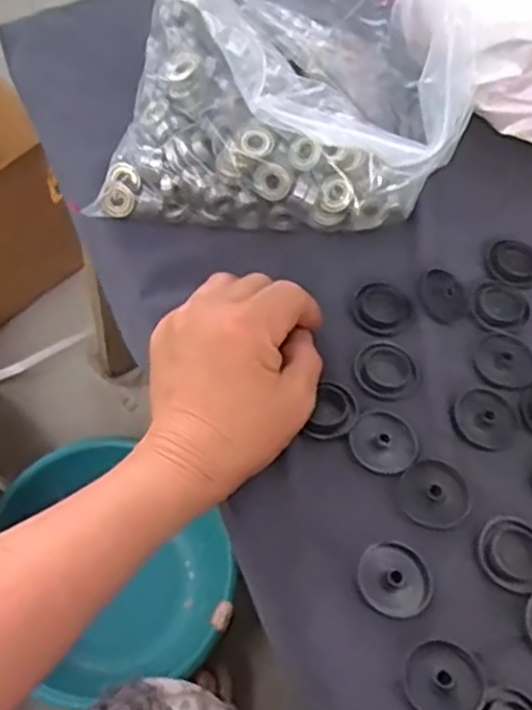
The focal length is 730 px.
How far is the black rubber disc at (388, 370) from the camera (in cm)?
39.9
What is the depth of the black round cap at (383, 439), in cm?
37.4
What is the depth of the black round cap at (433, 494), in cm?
36.0
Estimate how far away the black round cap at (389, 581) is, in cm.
34.0
